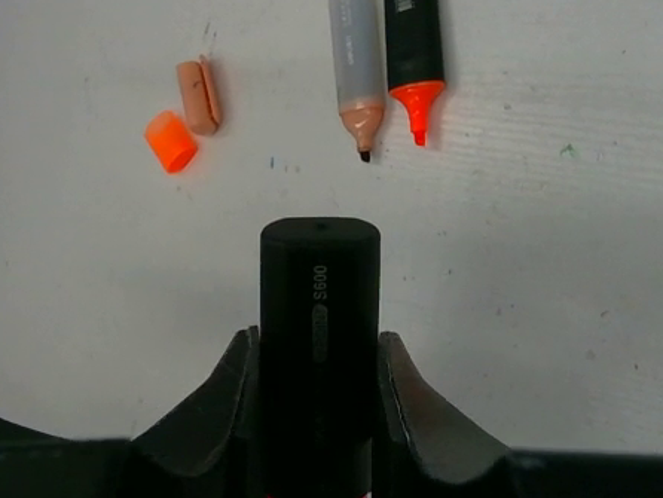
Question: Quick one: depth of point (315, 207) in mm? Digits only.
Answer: 316

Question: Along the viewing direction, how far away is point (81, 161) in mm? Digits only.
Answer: 426

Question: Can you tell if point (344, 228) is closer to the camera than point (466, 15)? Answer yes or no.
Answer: yes

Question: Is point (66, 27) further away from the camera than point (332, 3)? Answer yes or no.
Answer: yes

